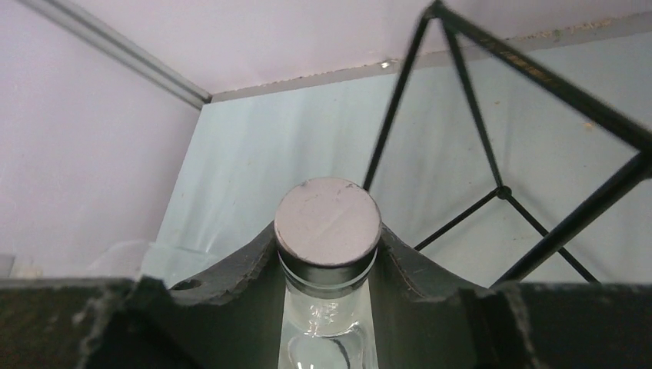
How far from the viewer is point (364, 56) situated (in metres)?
0.414

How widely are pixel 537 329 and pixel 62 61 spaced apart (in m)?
0.615

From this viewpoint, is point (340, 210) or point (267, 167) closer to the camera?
point (340, 210)

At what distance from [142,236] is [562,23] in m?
0.643

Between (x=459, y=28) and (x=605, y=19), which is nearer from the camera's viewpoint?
(x=459, y=28)

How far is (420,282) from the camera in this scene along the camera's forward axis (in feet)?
0.249

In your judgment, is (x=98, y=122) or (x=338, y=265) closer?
(x=338, y=265)

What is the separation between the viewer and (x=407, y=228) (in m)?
0.316

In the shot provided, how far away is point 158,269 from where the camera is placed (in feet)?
1.651

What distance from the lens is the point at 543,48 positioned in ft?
1.018

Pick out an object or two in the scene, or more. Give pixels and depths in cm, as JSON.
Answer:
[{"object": "grey cap", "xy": [327, 219], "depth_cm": 10.8}]

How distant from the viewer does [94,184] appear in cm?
50.4

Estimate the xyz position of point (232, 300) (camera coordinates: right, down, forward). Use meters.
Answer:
(-0.018, 0.022, 0.063)

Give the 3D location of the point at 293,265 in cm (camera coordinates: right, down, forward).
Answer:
(-1.1, 2.6, 10.7)

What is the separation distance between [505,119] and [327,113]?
0.685ft

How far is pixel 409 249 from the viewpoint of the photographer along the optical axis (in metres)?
0.103

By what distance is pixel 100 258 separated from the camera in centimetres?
51.5

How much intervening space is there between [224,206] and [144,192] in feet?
0.633
